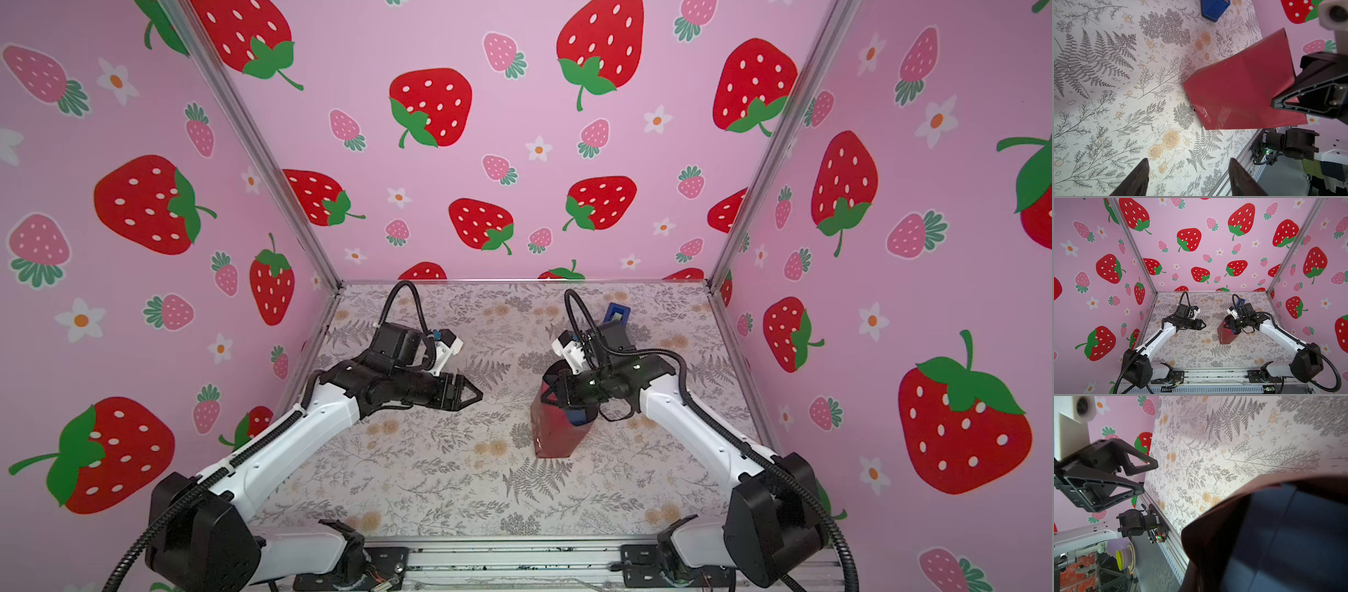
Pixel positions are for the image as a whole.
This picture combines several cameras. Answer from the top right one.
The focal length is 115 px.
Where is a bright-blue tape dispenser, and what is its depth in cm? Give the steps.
Pixel: (1213, 4)
Opposite edges: (1201, 6), (1229, 6)
Size in the image = 1229 - 1201 = 28 px
Real size: about 8.0 cm
Depth = focal length * real size / size in the image = 115 * 8.0 / 28 = 32.9 cm
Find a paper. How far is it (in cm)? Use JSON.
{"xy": [1234, 89], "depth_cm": 19.6}
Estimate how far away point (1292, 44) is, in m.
0.536
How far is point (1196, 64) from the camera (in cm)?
32.2
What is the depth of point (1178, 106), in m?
0.282
